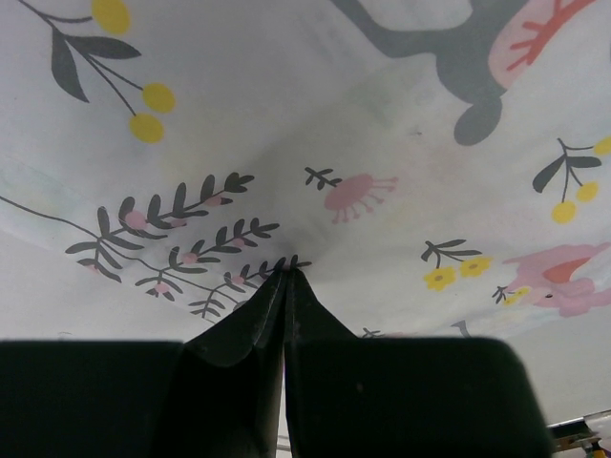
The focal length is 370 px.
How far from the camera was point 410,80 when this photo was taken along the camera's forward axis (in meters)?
0.092

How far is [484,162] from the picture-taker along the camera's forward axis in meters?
0.112

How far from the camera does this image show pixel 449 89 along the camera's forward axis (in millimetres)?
94

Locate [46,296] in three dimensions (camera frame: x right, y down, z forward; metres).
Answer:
(-0.098, 0.024, 0.142)

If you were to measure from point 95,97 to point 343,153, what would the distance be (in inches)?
2.53

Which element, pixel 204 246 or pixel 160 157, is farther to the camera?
pixel 204 246

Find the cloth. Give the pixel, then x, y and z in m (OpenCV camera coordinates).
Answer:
(364, 114), at (0.016, -0.031, 0.098)

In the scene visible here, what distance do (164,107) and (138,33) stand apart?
17 mm

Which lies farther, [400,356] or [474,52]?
[474,52]

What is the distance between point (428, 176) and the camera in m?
0.114

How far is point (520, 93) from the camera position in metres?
0.096

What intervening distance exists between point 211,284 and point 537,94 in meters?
0.122

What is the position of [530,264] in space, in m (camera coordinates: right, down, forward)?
(0.093, 0.012, 0.151)

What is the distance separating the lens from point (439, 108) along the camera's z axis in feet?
0.320

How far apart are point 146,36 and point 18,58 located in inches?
1.15

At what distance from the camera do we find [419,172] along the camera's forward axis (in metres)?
0.112

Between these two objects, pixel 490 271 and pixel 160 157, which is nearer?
pixel 160 157

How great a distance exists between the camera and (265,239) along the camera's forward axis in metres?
0.128
